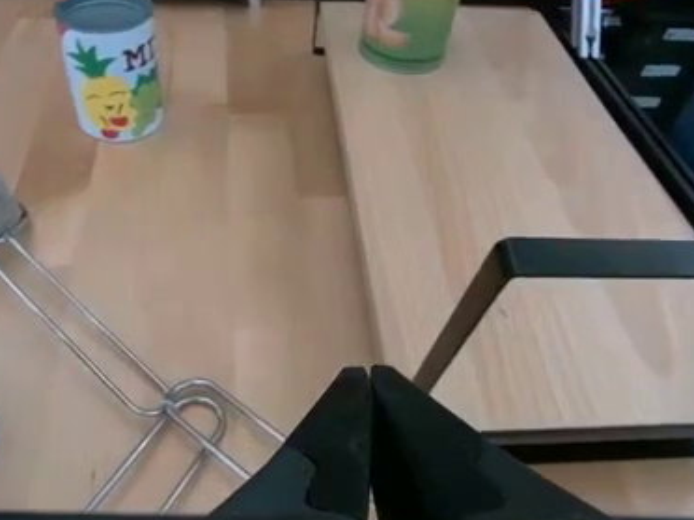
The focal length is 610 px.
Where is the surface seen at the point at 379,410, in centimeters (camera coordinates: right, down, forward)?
(0.5, 2.2, 8.7)

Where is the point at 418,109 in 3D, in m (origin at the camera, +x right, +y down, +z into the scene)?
(0.049, -0.105, 0.428)

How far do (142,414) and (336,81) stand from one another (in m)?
0.273

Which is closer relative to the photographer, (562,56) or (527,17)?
(562,56)

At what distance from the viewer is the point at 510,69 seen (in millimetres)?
479

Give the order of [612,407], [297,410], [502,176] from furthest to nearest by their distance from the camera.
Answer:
[502,176] > [297,410] > [612,407]

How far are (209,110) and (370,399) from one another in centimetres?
42.4

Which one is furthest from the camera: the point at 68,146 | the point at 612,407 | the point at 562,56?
the point at 562,56

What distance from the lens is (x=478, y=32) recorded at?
20.43 inches

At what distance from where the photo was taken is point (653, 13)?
69.0cm

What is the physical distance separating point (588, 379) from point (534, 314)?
0.041 metres

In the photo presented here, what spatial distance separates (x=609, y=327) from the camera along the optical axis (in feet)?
1.021

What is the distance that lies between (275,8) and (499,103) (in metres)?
0.279

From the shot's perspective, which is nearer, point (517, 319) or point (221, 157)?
point (517, 319)

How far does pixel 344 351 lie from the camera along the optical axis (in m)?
0.334

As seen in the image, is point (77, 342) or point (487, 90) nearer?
point (77, 342)

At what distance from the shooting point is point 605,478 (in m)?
0.299

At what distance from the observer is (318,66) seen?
540 millimetres

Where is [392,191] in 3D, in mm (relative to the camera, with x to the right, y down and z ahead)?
(26, -41, 365)

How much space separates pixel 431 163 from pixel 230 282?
14.7 cm

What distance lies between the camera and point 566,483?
0.963ft

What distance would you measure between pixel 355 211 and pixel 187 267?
107 mm

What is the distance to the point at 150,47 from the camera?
0.408 metres
